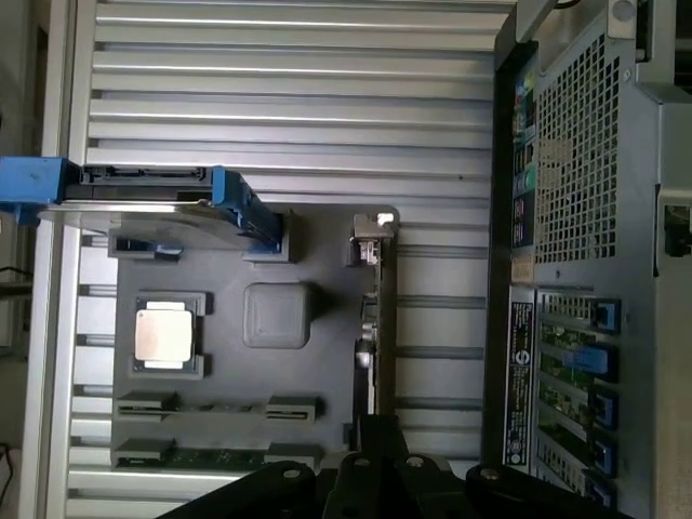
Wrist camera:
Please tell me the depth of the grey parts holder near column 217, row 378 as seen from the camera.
Estimated at 324 millimetres.
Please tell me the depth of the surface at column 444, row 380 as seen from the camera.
Estimated at 331 millimetres.
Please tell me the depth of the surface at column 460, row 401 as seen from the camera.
Estimated at 330 millimetres.
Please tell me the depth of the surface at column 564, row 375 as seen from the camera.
Estimated at 308 millimetres.
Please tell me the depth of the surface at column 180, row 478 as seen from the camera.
Estimated at 329 millimetres.
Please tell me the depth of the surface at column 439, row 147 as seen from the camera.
Estimated at 341 millimetres.
